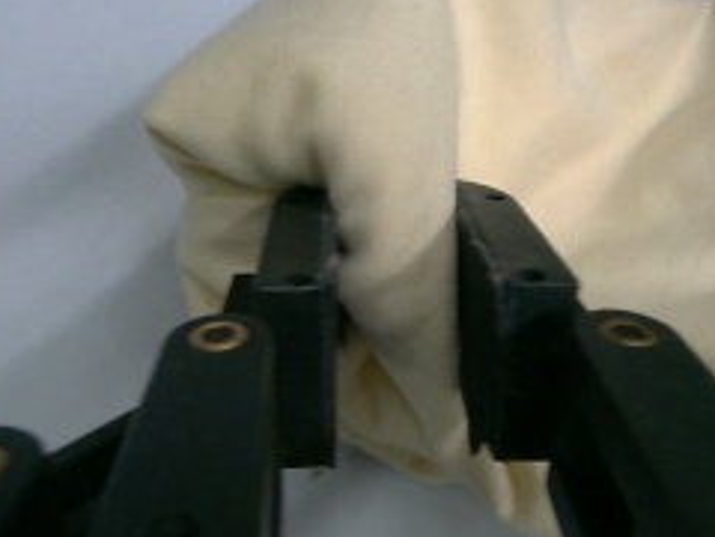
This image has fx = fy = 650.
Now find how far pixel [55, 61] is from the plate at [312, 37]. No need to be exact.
Not in frame.
Now find how far pixel [4, 4] is from pixel [525, 195]. No need to be exact.
105 mm.
At which pixel can you see any cloth, and how far away, in mm?
[680, 174], 125 mm
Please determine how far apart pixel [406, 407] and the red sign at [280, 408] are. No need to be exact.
No red sign visible.
